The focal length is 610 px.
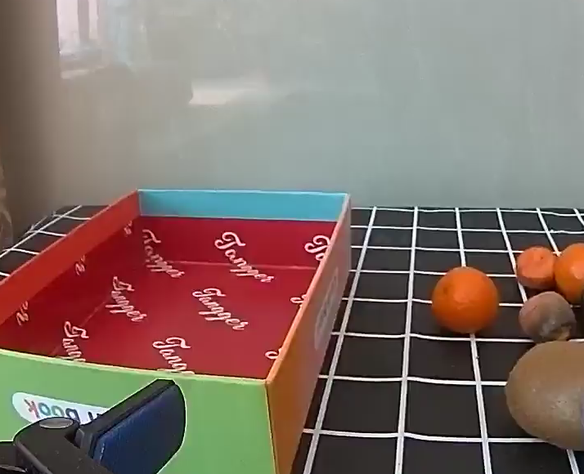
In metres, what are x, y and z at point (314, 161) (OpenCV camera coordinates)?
(0.023, -0.078, 0.632)

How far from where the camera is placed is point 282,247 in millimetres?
450

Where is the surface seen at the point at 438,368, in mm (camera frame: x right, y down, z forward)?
(78, 72, 320)

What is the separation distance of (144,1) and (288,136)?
218 millimetres

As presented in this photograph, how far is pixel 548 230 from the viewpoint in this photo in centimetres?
50.8

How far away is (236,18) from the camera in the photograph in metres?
0.60

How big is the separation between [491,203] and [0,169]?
55.0 cm

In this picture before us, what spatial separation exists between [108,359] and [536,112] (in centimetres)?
46.1

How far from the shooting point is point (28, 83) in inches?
26.30

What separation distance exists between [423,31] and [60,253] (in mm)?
399

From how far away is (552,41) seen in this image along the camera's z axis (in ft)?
1.78

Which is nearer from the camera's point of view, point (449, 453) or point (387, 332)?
point (449, 453)

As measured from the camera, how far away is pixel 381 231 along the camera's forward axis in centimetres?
52.5

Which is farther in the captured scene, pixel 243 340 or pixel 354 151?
pixel 354 151

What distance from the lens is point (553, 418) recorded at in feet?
0.77

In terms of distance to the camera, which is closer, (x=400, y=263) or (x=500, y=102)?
(x=400, y=263)

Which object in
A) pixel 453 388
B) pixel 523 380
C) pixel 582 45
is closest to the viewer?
pixel 523 380

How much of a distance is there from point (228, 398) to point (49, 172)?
0.57 metres

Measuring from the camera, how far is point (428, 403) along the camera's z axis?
0.956ft

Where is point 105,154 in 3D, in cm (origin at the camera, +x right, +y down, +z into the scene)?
(-21.5, -9.4, 67.7)

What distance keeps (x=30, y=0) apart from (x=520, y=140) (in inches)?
22.56

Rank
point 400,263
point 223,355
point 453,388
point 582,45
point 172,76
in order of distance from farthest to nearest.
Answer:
point 172,76 > point 582,45 > point 400,263 > point 223,355 > point 453,388

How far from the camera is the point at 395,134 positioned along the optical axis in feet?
1.99
